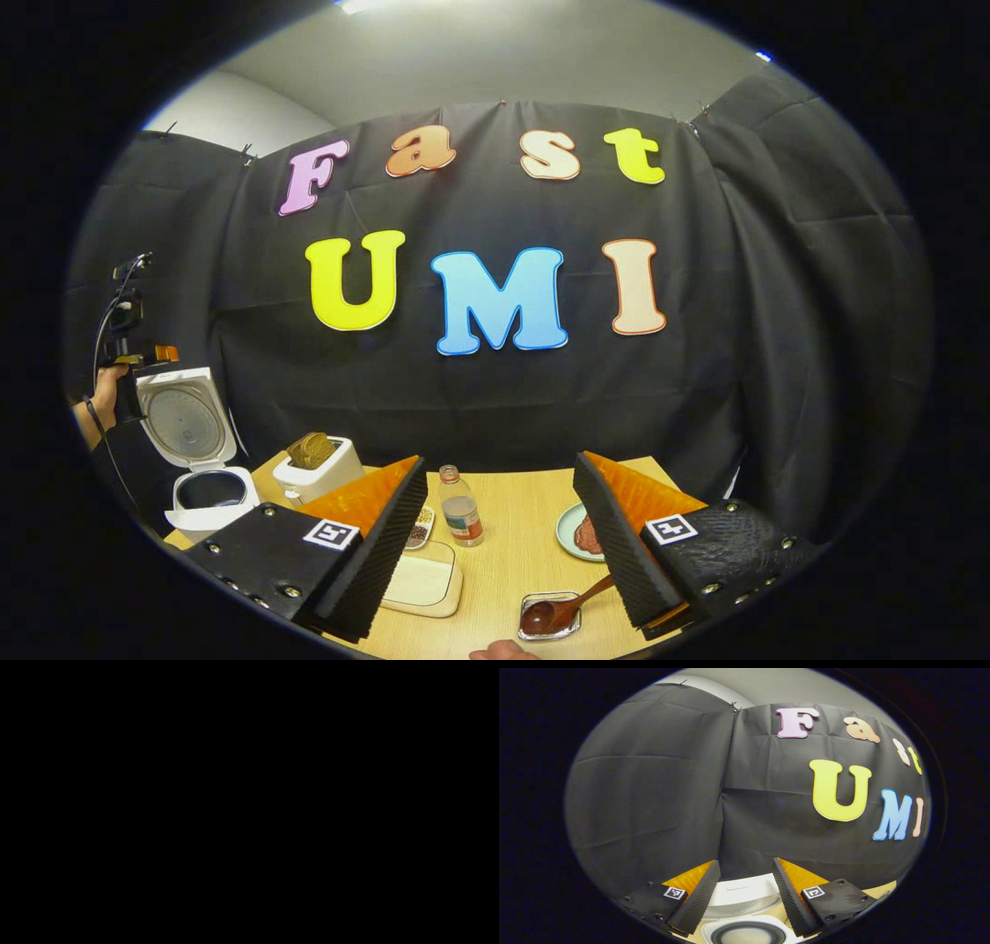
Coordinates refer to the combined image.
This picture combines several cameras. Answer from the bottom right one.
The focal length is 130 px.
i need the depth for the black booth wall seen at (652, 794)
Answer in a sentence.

I'd say 17.7 in.

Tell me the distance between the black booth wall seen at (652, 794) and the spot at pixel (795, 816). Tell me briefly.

28.1 in

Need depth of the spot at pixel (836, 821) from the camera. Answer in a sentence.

Its depth is about 19.3 in.

